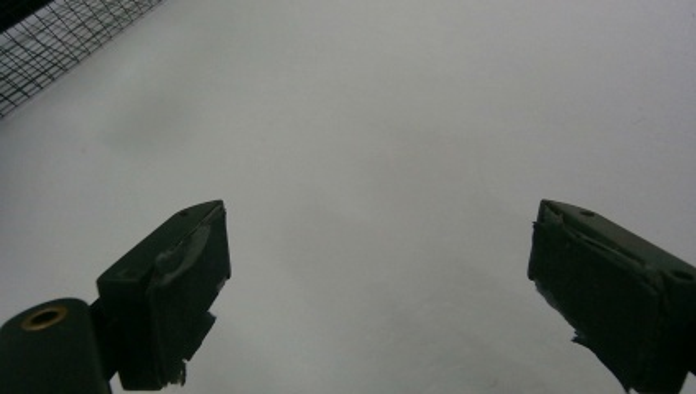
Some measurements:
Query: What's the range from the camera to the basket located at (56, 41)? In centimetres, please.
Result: 32.4 centimetres
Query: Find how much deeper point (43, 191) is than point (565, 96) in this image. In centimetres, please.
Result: 3.5 centimetres
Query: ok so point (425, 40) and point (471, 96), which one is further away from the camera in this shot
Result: point (425, 40)
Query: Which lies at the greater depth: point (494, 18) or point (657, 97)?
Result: point (494, 18)
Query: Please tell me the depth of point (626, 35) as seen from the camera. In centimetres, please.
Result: 23.2 centimetres
